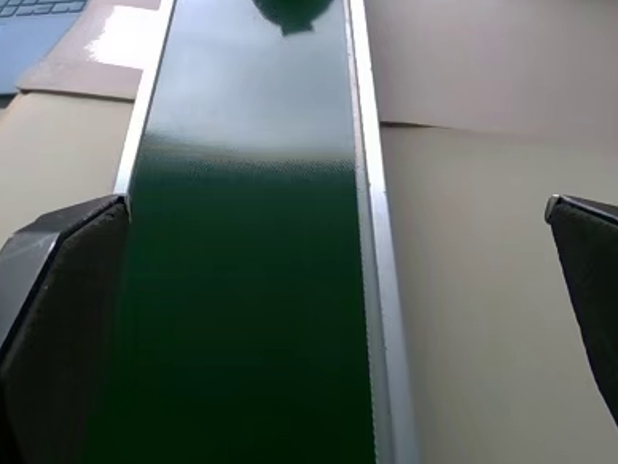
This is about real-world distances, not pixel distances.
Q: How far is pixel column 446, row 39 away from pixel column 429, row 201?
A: Roughly 12.5 cm.
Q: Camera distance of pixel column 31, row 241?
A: Roughly 7.6 cm.
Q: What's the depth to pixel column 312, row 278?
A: Roughly 18.1 cm.
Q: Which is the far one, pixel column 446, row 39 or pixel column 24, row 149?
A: Pixel column 446, row 39.
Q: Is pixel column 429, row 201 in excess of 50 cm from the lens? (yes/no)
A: No.
